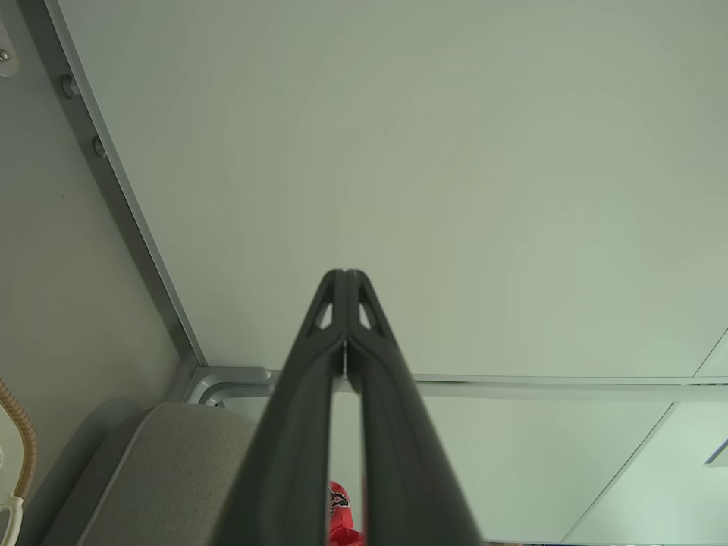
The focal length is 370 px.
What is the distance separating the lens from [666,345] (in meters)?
0.75

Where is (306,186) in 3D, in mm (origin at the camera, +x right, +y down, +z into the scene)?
(-93, -143, 595)

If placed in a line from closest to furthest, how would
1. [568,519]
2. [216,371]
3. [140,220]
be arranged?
1. [140,220]
2. [216,371]
3. [568,519]

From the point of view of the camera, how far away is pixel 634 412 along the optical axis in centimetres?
85.9

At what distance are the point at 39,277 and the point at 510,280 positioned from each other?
773 millimetres

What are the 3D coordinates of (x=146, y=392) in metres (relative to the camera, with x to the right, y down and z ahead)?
(-0.470, 0.261, 0.765)

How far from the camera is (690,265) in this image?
2.085 ft

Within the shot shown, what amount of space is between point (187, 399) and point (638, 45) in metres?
1.06

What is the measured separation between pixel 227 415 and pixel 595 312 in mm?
714

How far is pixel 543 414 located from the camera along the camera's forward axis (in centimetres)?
88.1

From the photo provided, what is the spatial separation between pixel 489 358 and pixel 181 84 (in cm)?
76.3

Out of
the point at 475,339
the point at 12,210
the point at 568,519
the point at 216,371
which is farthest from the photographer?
the point at 568,519

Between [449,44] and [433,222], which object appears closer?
[449,44]

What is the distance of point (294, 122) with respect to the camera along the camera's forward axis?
1.758ft

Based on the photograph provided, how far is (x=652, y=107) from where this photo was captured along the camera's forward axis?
1.619 ft

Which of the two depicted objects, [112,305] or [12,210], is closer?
[12,210]

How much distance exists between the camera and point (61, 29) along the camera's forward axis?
0.46m

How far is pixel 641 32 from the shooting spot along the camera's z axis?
444 mm

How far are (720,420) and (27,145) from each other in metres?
1.45

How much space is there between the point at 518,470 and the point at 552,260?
26.82 inches

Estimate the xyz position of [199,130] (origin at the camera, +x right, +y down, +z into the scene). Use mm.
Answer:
(-255, -222, 545)

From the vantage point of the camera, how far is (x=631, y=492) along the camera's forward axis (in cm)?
106.8

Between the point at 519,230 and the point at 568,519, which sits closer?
the point at 519,230
